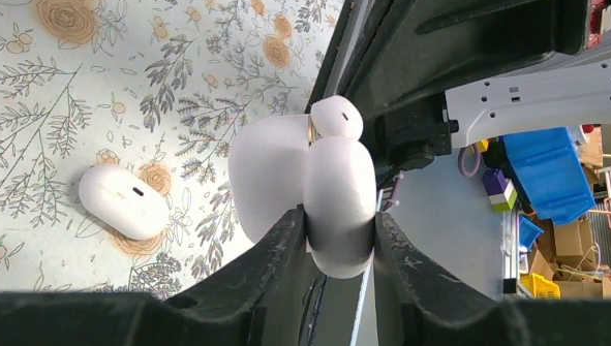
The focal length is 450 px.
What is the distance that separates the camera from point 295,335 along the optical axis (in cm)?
11.1

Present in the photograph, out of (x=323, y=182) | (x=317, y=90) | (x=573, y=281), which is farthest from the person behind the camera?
(x=573, y=281)

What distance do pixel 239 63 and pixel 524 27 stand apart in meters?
0.352

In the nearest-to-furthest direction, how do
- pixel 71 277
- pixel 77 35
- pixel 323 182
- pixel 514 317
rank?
1. pixel 514 317
2. pixel 323 182
3. pixel 71 277
4. pixel 77 35

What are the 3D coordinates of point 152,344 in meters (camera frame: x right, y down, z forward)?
(-0.013, 0.015, 0.039)

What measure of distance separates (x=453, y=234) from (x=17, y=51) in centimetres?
61.6

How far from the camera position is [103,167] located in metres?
0.329

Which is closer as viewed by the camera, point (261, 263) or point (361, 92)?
point (261, 263)

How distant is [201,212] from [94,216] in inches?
3.45

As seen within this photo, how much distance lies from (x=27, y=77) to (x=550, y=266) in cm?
353.5

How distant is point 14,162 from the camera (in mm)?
308

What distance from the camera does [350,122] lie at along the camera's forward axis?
0.144 meters

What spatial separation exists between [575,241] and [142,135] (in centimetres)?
348.1

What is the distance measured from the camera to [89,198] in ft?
1.046

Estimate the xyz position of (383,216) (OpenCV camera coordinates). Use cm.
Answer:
(2.4, 1.3, 13.4)

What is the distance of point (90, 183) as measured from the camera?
0.319 m

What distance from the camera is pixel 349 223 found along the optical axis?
13.1 centimetres

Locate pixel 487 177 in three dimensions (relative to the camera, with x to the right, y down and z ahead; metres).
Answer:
(0.356, 0.008, 0.840)

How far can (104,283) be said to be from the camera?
32.9cm

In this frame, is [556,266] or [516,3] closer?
[516,3]

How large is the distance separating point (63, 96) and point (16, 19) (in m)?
0.061

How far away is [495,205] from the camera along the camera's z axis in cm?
84.7

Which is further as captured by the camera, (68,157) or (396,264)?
(68,157)
